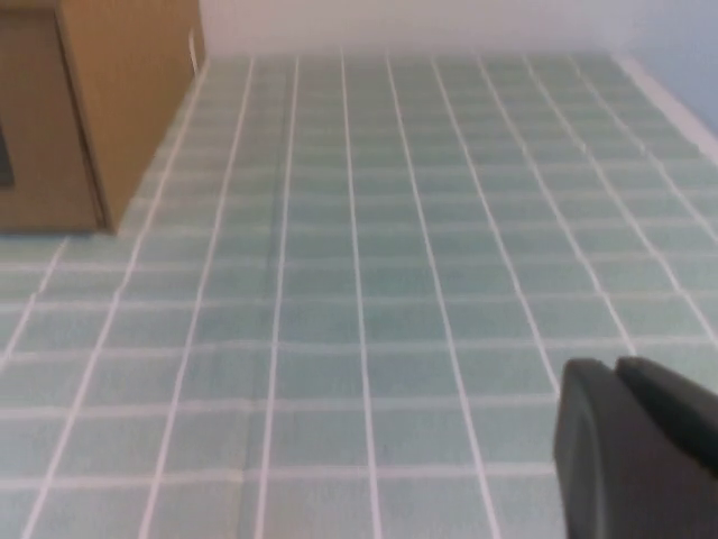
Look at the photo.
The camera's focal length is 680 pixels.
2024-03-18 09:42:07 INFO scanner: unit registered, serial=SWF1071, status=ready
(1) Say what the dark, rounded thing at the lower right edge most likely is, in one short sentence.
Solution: It is most likely part of the gripper holding the camera.
(2) Camera distance of the pale wall at (426, 23), in cm? Return JSON.
Solution: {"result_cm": 73.0}
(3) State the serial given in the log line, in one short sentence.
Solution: The serial in the log line is SWF1071.
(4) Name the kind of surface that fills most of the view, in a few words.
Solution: A tiled floor
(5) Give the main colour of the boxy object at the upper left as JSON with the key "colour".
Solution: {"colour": "brown"}
(6) Which is closer: the point at (377, 283), the point at (143, 189)? Return JSON.
Solution: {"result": "point at (377, 283)"}
(7) Looking at this photo, what's the depth of the point at (232, 368), in cm? Return JSON.
Solution: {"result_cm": 35.9}
